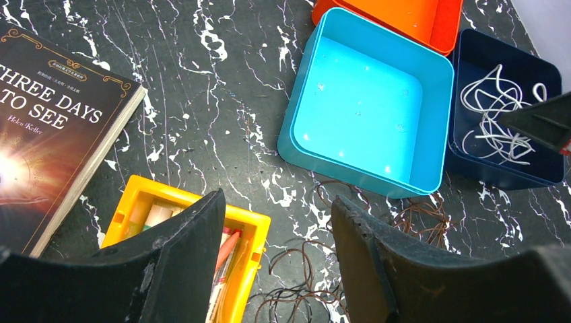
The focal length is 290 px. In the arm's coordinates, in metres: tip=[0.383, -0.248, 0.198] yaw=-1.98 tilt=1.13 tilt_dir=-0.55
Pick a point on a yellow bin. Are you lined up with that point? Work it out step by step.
Yellow bin: at (252, 225)
Going straight down, the gripper lands at: (244, 211)
Offset right in the image: about 0.008 m
Offset up in the image: about -0.012 m
Image right, in the arm's axes = (cos(yaw), sin(yaw)) = (cos(-1.98), sin(-1.98)) = (-0.398, -0.917)
Image up, in the arm's axes = (-sin(yaw), cos(yaw)) = (0.917, -0.398)
Move = offset right * image right + offset up * image up = 0.008 * (-0.398, -0.917) + (-0.012) * (0.917, -0.398) = (-0.014, -0.003) m
Target = tip + move = (0.383, -0.248) + (-0.014, -0.003) = (0.369, -0.251) m
Length of the move = sqrt((-0.014)^2 + (-0.003)^2) = 0.014 m
Lined up (within 0.02 m)? 0.014 < 0.02, so yes
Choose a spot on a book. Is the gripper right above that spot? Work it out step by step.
Book: at (47, 134)
Going straight down, the gripper lands at: (244, 211)
Offset right in the image: about -0.181 m
Offset up in the image: about 0.073 m
Image right, in the arm's axes = (cos(yaw), sin(yaw)) = (cos(-1.98), sin(-1.98)) = (-0.398, -0.917)
Image up, in the arm's axes = (-sin(yaw), cos(yaw)) = (0.917, -0.398)
Move = offset right * image right + offset up * image up = -0.181 * (-0.398, -0.917) + 0.073 * (0.917, -0.398) = (0.139, 0.137) m
Target = tip + move = (0.383, -0.248) + (0.139, 0.137) = (0.522, -0.111) m
Length of the move = sqrt(0.139^2 + 0.137^2) = 0.195 m
Lined up (within 0.02 m)? 0.195 >= 0.02, so no
